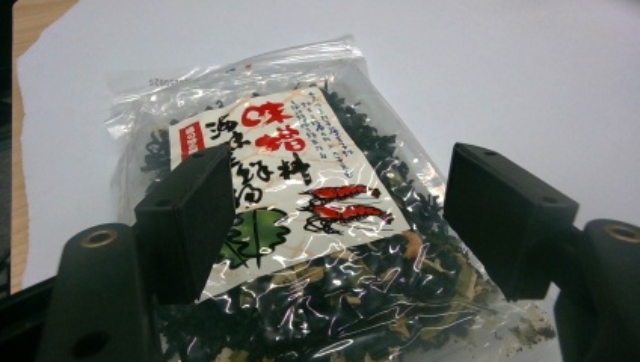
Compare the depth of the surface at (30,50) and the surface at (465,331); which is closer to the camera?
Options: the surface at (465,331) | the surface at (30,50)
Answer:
the surface at (465,331)
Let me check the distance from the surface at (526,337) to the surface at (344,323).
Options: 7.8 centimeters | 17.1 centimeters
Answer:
7.8 centimeters
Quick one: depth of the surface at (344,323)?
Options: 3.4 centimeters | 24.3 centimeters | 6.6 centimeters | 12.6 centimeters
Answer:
12.6 centimeters
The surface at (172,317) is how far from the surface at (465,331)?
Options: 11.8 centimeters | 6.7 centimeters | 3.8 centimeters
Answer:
11.8 centimeters
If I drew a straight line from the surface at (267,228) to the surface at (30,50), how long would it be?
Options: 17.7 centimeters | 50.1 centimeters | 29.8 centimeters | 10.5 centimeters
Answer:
29.8 centimeters
